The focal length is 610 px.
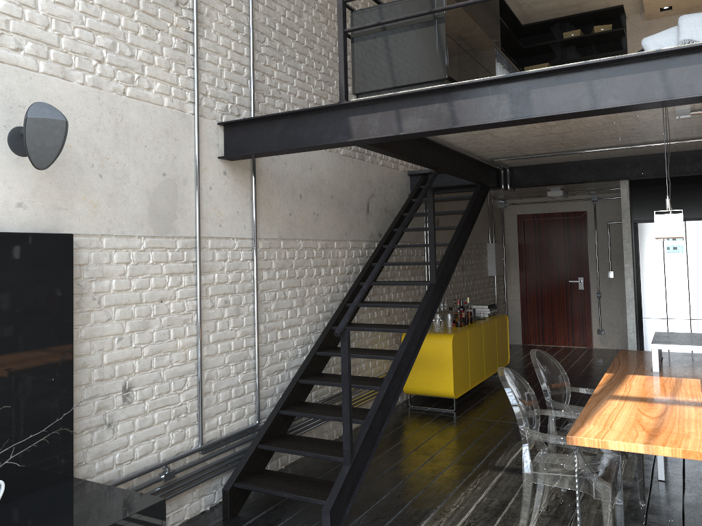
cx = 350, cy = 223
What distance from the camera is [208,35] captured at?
13.3 ft

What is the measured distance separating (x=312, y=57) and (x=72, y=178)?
8.72 feet

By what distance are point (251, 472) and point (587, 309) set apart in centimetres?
744

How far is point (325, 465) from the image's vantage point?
459cm

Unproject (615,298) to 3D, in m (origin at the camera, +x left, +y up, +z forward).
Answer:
(-4.21, -1.19, 9.63)

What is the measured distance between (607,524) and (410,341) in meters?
1.89

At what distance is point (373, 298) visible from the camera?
601cm

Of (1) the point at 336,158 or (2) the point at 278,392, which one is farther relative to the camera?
(1) the point at 336,158

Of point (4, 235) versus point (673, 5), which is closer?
point (4, 235)

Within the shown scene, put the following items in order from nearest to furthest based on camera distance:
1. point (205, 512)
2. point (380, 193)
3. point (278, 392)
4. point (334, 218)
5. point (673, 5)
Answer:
point (205, 512), point (278, 392), point (334, 218), point (380, 193), point (673, 5)

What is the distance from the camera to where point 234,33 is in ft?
14.1

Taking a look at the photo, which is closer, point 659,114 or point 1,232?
point 1,232

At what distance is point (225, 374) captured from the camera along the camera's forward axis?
4.04m

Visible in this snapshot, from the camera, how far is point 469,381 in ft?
21.2

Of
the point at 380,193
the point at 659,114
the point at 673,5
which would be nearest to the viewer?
the point at 659,114

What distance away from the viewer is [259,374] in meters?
4.35

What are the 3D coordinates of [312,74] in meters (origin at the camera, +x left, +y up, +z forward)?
(0.33, 1.27, 5.20)

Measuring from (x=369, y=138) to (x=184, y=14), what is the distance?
4.84 ft

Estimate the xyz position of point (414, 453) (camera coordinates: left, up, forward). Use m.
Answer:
(-0.50, -1.83, 4.83)

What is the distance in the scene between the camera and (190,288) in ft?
12.5

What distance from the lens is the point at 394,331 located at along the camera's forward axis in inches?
180

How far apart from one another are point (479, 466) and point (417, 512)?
37.3 inches

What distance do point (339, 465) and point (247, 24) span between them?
3.36m
